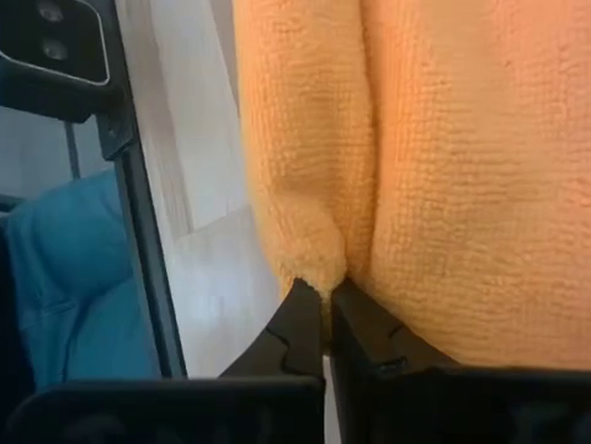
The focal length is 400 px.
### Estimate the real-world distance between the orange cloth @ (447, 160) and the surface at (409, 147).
0.9 centimetres

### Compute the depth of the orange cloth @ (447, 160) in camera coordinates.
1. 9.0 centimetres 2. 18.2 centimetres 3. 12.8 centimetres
1

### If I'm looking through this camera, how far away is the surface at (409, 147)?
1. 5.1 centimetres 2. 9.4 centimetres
2

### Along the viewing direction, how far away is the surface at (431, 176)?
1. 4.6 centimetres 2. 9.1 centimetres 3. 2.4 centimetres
2

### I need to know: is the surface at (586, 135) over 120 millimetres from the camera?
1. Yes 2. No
2

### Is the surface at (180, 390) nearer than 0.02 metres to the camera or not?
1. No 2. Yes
1

